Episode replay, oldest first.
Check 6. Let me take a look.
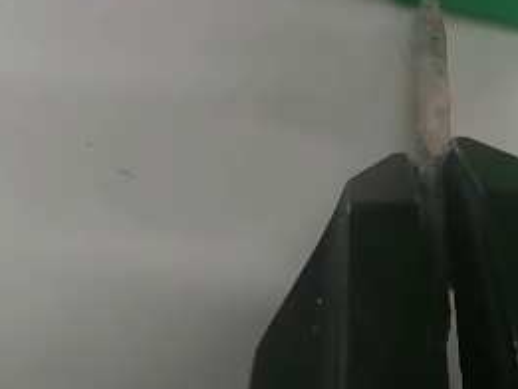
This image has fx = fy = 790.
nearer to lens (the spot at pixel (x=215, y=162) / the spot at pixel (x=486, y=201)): The spot at pixel (x=486, y=201)
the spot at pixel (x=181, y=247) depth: 11.7 cm
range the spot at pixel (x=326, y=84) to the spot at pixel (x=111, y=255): 4.1 cm
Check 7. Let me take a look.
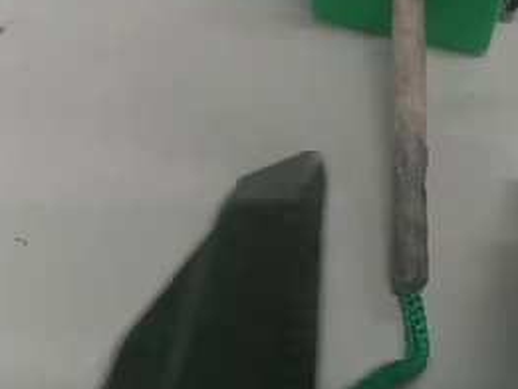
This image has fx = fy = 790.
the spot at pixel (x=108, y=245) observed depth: 10.7 cm
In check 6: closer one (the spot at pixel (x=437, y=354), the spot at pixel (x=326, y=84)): The spot at pixel (x=437, y=354)
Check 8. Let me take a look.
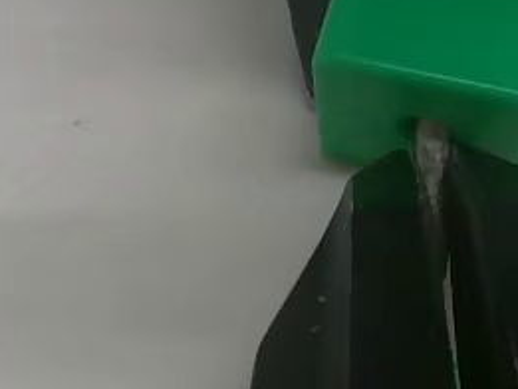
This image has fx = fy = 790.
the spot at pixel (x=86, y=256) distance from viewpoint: 10.9 cm
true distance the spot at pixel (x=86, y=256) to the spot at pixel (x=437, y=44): 5.4 cm
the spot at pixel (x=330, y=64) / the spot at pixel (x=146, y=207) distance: 3.6 cm
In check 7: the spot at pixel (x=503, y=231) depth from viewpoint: 10.1 cm
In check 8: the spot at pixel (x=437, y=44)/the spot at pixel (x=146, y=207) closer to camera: The spot at pixel (x=437, y=44)
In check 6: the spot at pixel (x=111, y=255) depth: 11.8 cm
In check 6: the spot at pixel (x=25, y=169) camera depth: 12.4 cm
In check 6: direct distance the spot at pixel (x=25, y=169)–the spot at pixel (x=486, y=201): 7.5 cm
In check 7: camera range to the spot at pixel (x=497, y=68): 11.3 cm
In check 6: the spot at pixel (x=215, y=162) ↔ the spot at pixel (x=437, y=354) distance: 6.2 cm
